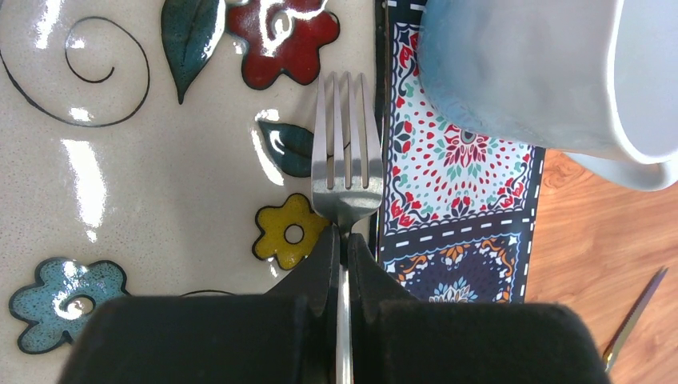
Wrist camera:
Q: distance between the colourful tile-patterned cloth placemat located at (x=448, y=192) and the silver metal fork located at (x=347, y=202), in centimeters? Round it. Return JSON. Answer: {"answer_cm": 9}
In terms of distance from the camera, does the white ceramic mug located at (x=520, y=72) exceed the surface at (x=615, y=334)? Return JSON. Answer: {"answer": false}
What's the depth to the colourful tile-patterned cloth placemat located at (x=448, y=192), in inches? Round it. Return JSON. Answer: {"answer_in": 8}
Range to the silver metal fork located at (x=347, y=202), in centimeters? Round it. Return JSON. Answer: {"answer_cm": 13}
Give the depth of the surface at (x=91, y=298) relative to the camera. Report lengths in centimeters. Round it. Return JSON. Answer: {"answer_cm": 12}
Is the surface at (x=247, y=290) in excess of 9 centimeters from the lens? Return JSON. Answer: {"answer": true}
